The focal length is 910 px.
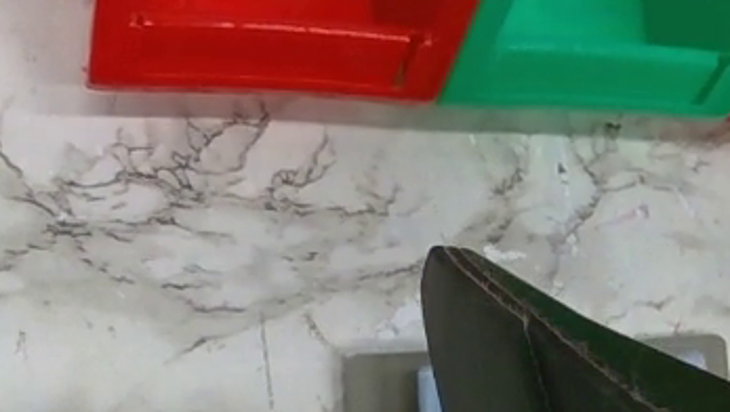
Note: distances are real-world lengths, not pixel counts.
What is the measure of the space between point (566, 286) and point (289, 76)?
0.142m

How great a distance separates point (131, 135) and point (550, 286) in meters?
0.169

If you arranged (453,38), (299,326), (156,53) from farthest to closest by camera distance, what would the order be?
(299,326) > (453,38) > (156,53)

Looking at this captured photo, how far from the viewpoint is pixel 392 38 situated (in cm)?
30.0

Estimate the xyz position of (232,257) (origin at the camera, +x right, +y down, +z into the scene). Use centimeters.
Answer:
(-4.7, 1.8, 31.6)

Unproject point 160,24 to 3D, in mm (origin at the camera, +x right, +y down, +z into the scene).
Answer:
(-62, -55, 268)

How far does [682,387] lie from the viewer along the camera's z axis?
0.312ft

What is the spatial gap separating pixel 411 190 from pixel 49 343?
14.2 cm

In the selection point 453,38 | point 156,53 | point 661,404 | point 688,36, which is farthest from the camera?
point 688,36

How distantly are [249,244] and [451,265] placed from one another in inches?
7.33

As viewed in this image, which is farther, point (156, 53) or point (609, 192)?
point (609, 192)

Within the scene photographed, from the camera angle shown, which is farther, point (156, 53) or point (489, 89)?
point (489, 89)

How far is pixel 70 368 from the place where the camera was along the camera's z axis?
0.952ft

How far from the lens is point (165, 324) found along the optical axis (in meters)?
0.304

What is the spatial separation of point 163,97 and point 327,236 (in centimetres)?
7.7

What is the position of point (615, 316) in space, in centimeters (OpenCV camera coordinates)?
(9.4, 4.2, 37.4)

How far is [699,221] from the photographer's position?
0.396 meters

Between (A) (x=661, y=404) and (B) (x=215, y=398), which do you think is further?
(B) (x=215, y=398)

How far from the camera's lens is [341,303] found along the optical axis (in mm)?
330

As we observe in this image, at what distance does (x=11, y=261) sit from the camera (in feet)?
0.939

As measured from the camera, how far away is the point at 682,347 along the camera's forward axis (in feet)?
1.235

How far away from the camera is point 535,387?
0.108 m

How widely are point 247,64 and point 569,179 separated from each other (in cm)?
14.7
